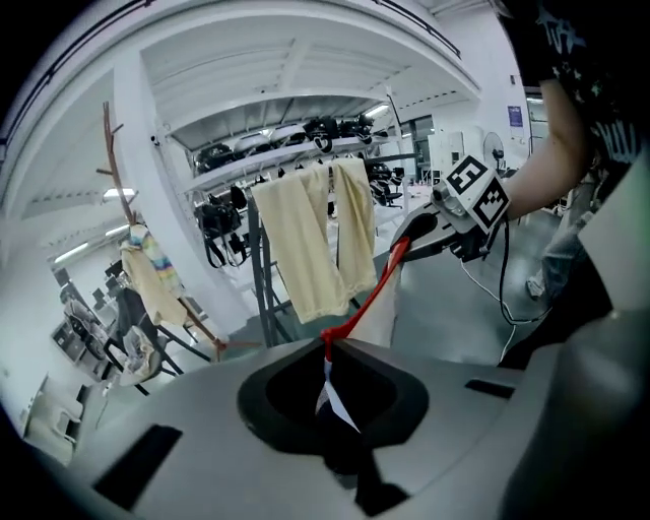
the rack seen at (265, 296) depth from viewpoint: 0.436m.
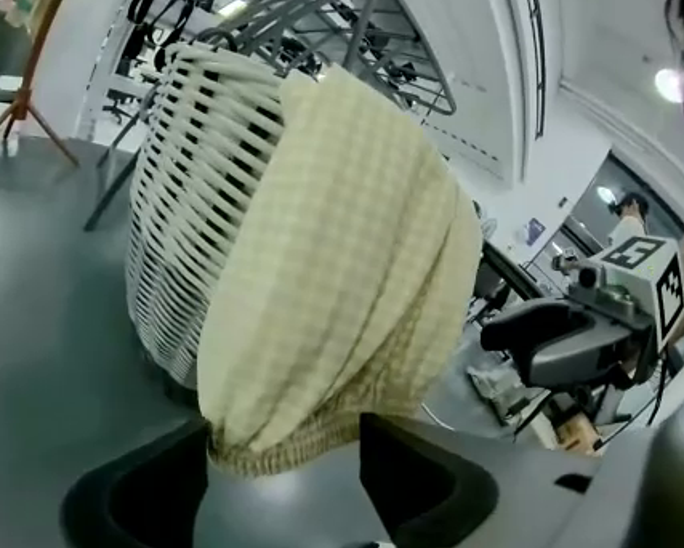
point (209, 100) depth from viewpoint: 0.103m.
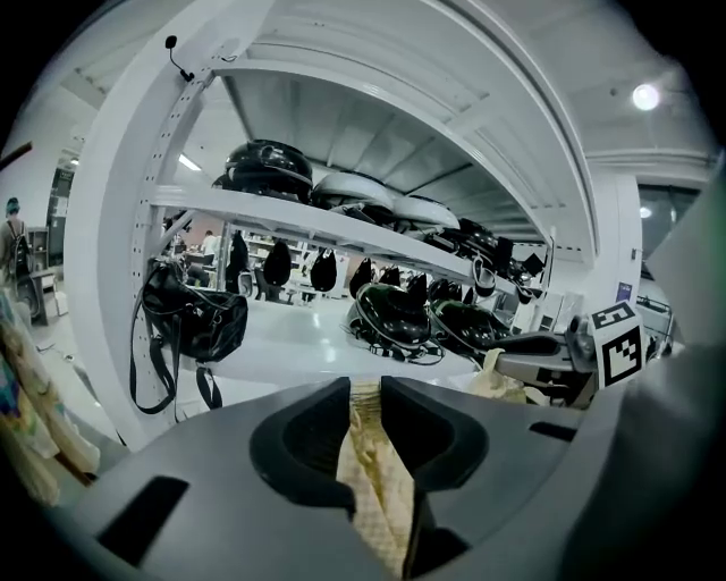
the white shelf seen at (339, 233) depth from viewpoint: 0.394m.
